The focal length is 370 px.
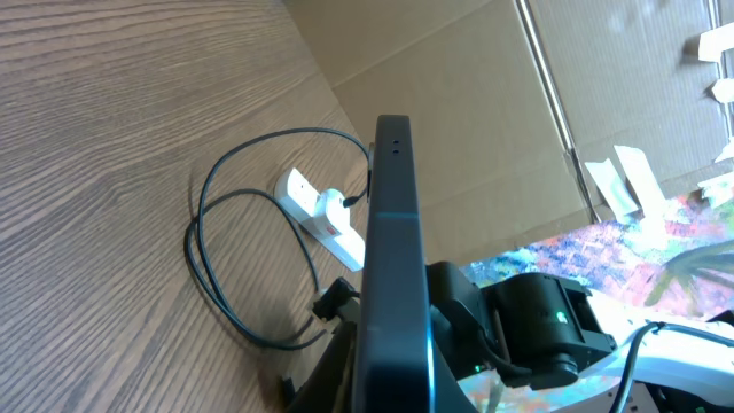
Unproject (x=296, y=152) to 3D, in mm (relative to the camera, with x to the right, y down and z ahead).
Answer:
(-116, -90, 607)

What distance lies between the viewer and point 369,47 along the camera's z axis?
840 millimetres

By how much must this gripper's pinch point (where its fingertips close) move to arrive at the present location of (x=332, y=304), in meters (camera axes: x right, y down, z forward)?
(-0.034, 0.061, 0.269)

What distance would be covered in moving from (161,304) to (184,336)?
33 millimetres

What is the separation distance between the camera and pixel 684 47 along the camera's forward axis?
759 mm

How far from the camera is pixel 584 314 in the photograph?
0.304 metres

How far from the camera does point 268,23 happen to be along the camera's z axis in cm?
70.3

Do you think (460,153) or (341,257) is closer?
(341,257)

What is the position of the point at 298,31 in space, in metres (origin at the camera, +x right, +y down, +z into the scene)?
(-0.154, -0.391, 0.825)

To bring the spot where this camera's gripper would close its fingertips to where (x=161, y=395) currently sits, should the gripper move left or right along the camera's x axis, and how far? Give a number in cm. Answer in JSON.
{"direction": "left", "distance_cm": 15.3}

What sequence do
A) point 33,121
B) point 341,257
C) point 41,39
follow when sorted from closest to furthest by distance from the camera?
point 33,121 < point 41,39 < point 341,257

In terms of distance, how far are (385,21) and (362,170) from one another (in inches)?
12.95

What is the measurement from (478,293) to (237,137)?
35.1 cm

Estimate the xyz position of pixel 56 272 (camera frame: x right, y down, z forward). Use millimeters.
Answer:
(-208, 43, 246)

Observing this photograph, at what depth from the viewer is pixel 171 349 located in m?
0.296

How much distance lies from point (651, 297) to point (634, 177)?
0.407 metres

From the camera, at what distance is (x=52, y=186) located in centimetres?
26.3

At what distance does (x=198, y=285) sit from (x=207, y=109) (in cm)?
21.9

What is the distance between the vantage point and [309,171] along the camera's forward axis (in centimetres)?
61.8

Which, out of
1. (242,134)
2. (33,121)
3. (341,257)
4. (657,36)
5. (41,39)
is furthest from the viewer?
(657,36)

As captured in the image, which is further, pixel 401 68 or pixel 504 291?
pixel 401 68

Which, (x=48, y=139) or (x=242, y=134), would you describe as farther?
(x=242, y=134)

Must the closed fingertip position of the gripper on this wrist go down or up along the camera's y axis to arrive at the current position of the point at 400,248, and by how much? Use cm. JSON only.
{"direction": "up", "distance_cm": 2.5}

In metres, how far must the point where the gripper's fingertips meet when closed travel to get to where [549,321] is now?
0.244

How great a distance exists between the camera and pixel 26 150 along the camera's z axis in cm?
25.8

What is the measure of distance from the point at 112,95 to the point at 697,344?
56.9cm

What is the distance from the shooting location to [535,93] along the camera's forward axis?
0.835 m
